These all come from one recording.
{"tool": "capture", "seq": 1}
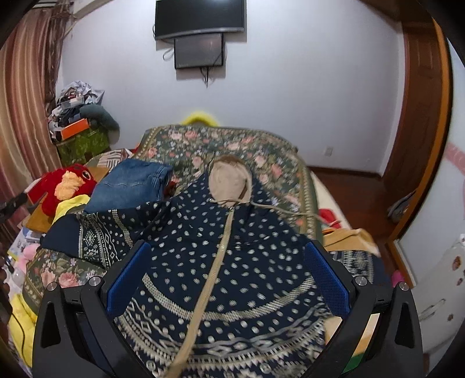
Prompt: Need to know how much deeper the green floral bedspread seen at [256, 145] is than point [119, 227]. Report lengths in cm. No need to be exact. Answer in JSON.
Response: {"value_cm": 32}

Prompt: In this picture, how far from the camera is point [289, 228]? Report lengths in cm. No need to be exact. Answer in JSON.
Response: {"value_cm": 37}

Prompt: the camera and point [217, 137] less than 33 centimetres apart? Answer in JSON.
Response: {"value": false}

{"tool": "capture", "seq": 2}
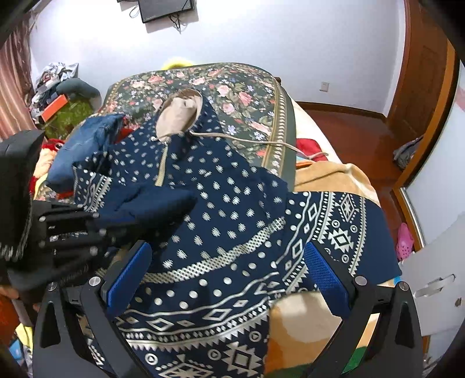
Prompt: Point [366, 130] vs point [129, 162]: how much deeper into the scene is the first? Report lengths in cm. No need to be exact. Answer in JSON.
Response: {"value_cm": 88}

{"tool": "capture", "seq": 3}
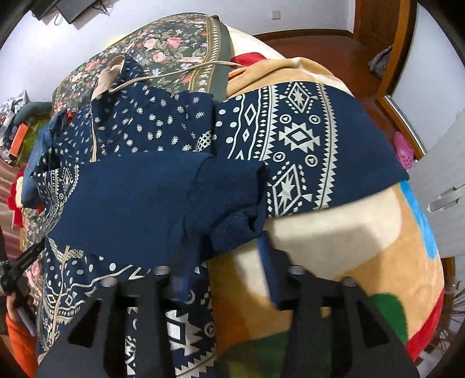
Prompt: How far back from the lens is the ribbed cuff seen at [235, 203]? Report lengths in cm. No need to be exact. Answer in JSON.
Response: {"value_cm": 13}

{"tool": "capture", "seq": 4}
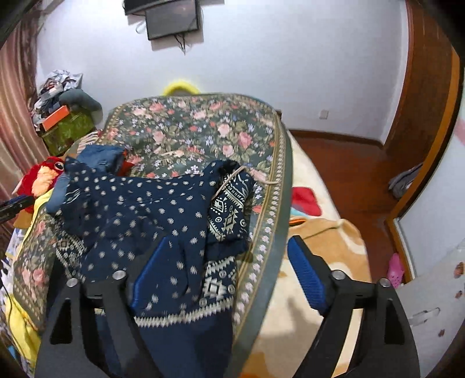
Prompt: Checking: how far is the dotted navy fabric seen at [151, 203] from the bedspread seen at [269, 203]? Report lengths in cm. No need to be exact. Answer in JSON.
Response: {"value_cm": 24}

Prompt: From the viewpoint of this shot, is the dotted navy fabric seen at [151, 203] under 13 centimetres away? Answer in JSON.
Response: {"value": false}

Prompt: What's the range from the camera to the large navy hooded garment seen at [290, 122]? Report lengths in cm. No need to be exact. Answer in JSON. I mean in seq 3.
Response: {"value_cm": 16}

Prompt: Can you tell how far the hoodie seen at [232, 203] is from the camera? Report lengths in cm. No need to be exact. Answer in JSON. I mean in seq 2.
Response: {"value_cm": 26}

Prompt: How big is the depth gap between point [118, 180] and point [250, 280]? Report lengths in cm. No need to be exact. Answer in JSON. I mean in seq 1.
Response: {"value_cm": 19}

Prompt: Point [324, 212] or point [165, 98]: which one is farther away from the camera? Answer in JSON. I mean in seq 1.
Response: {"value": "point [165, 98]"}

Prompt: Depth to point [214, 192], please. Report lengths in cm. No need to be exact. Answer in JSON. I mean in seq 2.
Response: {"value_cm": 27}

